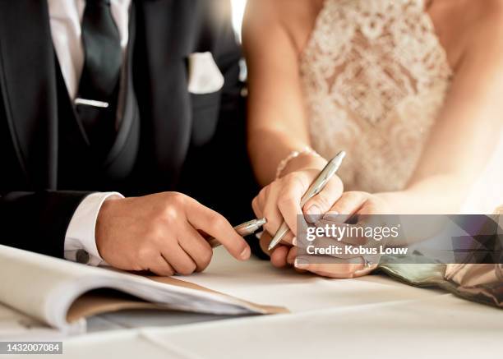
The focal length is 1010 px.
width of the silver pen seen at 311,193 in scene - 1.1 centimeters
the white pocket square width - 5.9 centimeters
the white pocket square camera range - 142.6 centimeters
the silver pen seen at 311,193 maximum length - 13.1 centimeters
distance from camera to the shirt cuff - 104.6 centimeters
